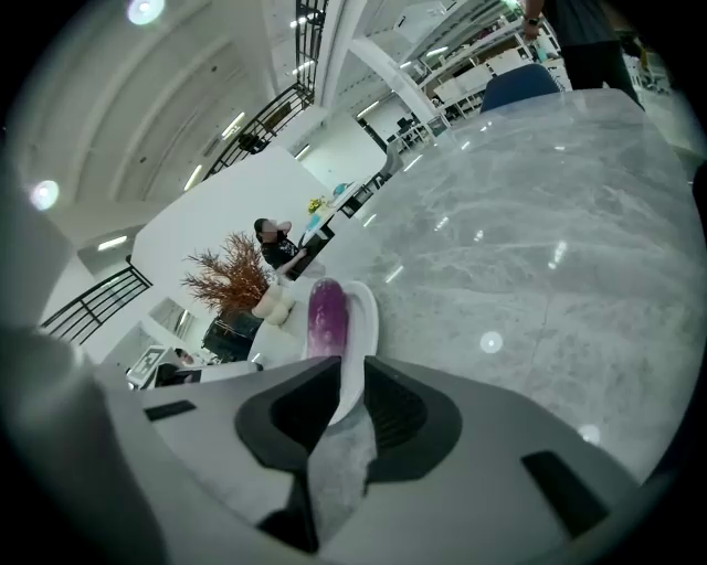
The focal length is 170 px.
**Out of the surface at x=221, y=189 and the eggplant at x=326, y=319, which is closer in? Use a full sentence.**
Between the surface at x=221, y=189 and the eggplant at x=326, y=319, the one that comes first in depth is the eggplant at x=326, y=319.

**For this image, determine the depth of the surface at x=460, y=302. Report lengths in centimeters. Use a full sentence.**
In this image, the depth of the surface at x=460, y=302 is roughly 12.0cm.

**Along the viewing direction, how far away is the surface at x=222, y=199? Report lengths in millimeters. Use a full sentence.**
Along the camera's viewing axis, the surface at x=222, y=199 is 2355mm out.

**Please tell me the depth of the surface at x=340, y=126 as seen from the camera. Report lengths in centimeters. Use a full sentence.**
The z-distance from the camera to the surface at x=340, y=126 is 440.2cm.

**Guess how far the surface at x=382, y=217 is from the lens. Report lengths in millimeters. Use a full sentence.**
The distance between the lens and the surface at x=382, y=217 is 358mm.

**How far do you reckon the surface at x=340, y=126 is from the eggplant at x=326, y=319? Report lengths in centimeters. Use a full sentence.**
The distance of the surface at x=340, y=126 from the eggplant at x=326, y=319 is about 665.7cm.

